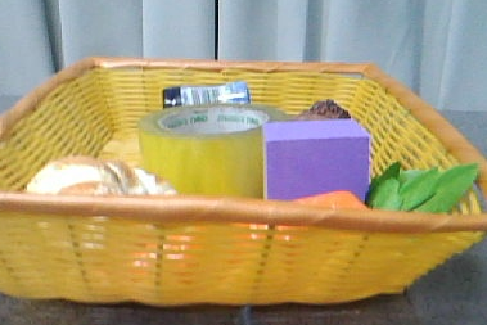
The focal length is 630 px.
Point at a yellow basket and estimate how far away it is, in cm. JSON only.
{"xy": [189, 252], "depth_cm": 27.0}
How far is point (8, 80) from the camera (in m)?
0.784
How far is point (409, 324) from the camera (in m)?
0.314
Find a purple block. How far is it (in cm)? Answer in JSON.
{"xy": [316, 161], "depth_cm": 36.1}
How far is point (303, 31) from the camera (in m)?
0.735
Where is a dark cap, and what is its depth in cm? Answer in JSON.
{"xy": [172, 96], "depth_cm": 56.7}
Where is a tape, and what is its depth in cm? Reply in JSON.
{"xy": [202, 149], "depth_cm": 41.3}
